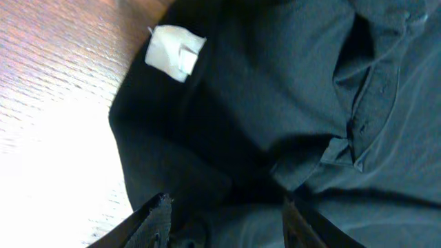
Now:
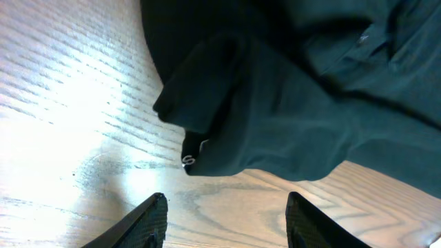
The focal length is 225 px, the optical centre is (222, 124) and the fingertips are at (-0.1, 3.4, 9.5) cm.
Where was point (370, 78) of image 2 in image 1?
[338, 179]
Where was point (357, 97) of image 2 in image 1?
[329, 196]
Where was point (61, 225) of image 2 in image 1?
out of view
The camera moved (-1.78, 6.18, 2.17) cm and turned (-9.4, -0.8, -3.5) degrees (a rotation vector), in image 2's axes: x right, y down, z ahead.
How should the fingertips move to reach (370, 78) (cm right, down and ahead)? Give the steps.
Same point in image 1: (338, 179)
Lens distortion: small
With the camera's turn undone = (338, 179) rotated by (9.4, 0.8, 3.5) degrees = (336, 148)
Parallax in y = 148 − 78 = 70 px
Pixels from centre = 148 − 124 = 24 px
Depth = (focal length × move down − pixels from centre × move ahead) / parallax = (225 × 6.18 − 24 × 2.17) / 70 = (1390.5 − 52.08) / 70 = 1338.42 / 70 = 19.1 cm
Right of the camera ≈ 12.8 cm
Down from the camera ≈ -3.9 cm
Offset = (right, down, depth) − fingertips = (12.8, -3.9, 19.1) − (-0.1, 3.4, 9.5) = (12.9, -7.3, 9.6) cm
Between the fingers? no
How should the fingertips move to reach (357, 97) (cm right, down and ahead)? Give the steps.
Same point in image 1: (329, 196)
Lens distortion: small
With the camera's turn undone = (329, 196) rotated by (9.4, 0.8, 3.5) degrees = (325, 164)
Parallax in y = 164 − 97 = 67 px
Pixels from centre = 164 − 124 = 40 px
Depth = (focal length × move down − pixels from centre × move ahead) / parallax = (225 × 6.18 − 40 × 2.17) / 67 = (1390.5 − 86.8) / 67 = 1303.7 / 67 = 19.5 cm
Right of the camera ≈ 12.0 cm
Down from the camera ≈ -2.4 cm
Offset = (right, down, depth) − fingertips = (12.0, -2.4, 19.5) − (-0.1, 3.4, 9.5) = (12.1, -5.8, 10.0) cm
Between the fingers? no
